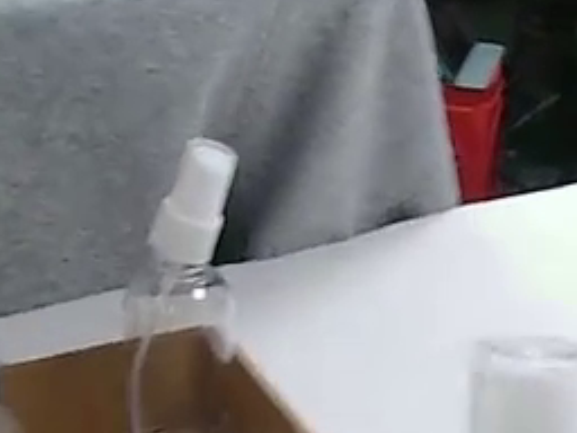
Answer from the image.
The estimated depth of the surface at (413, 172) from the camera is 24.8 inches.
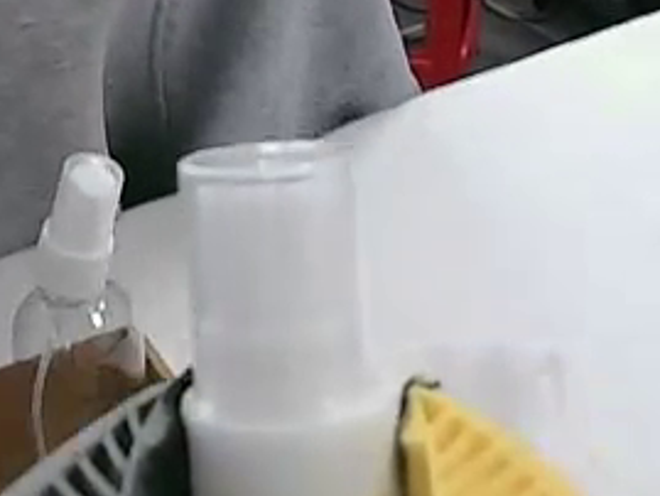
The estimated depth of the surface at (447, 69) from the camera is 70.3 inches.
